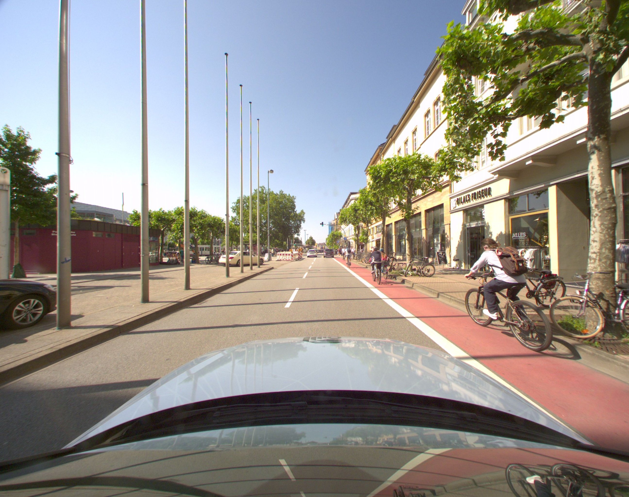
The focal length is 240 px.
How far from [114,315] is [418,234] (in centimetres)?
2246

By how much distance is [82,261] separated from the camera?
49.1 feet

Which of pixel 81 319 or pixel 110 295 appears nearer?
pixel 81 319

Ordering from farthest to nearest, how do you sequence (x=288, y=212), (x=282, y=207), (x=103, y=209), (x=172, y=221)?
(x=103, y=209), (x=288, y=212), (x=282, y=207), (x=172, y=221)

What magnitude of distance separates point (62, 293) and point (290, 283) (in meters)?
7.11

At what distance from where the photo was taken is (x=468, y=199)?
14696mm

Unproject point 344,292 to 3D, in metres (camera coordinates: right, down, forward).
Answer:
(0.88, 1.53, 8.07)

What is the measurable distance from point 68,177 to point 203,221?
20.7 metres

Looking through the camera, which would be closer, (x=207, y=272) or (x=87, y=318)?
(x=87, y=318)

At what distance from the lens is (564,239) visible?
9128mm

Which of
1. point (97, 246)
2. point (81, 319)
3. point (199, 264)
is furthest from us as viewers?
point (199, 264)

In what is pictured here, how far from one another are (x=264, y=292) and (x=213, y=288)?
6.33 feet

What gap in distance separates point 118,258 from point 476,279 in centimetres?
2210

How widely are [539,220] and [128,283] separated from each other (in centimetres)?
1859

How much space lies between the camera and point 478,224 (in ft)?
45.8

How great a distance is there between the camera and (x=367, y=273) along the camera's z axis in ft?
46.8

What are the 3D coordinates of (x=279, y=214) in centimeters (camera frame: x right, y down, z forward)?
(-972, -795, 5852)

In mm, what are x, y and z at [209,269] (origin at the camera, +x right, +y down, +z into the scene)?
(-8650, 1713, 18569)

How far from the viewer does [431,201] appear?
1936 centimetres

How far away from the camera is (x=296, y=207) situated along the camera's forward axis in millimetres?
65896

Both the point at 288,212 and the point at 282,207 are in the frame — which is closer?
the point at 282,207

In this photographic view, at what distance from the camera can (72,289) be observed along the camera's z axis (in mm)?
4463

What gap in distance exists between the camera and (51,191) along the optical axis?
1275 cm
